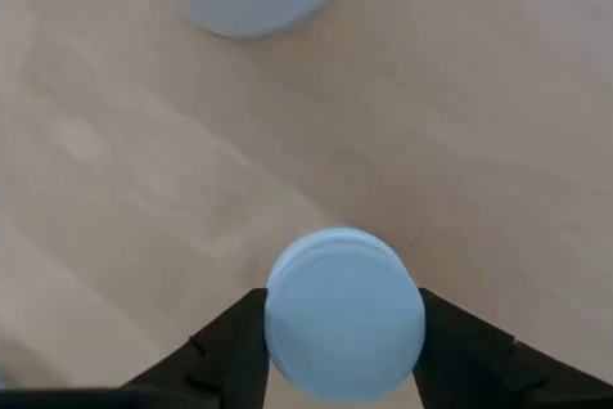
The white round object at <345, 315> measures 3.4 cm across.
